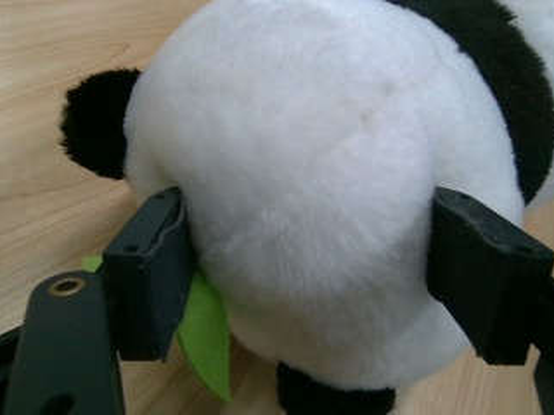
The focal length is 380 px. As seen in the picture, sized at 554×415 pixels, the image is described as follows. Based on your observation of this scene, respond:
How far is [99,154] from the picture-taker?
12.9cm

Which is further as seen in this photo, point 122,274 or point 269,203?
point 269,203

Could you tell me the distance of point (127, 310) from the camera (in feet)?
0.22

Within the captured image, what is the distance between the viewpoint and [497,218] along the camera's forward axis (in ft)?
0.26

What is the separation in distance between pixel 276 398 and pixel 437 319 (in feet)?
0.22

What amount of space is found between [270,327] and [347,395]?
3.1 centimetres

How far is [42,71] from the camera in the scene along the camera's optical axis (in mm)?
189

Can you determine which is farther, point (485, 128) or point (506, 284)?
point (485, 128)

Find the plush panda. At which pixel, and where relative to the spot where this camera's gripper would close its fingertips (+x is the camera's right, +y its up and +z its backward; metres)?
[317, 173], offset (0.003, 0.010, 0.020)

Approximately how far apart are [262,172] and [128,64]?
0.552 ft

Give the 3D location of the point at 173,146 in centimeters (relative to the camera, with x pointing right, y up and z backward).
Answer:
(-2.8, 1.7, -10.2)

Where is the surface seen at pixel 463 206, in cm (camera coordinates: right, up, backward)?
(4.1, 0.0, -8.3)

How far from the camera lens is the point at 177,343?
0.449 feet

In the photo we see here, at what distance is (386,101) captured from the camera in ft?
0.31

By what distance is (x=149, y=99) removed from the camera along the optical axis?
0.353 ft

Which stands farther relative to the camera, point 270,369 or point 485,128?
point 270,369

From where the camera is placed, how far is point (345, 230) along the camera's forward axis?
9.3 centimetres

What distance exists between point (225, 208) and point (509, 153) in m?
0.09
